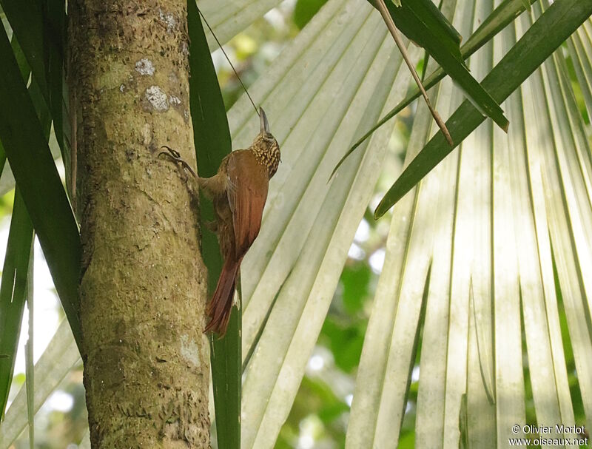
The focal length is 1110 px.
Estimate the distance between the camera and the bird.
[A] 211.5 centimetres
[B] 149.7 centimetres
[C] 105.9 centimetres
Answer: C
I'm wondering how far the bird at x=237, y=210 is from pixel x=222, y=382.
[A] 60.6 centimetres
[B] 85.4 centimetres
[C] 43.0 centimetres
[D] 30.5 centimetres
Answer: D
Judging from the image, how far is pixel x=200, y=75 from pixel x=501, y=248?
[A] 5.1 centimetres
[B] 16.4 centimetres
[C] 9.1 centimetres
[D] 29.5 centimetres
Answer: D
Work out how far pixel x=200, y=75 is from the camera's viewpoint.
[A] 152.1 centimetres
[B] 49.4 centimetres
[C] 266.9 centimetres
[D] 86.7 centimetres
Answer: D
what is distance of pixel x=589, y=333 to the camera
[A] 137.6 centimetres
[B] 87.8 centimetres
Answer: B
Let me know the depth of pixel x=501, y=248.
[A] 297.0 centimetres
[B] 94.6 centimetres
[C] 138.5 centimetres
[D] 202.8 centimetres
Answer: B
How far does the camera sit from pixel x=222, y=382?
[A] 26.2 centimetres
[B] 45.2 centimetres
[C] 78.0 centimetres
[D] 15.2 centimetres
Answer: C
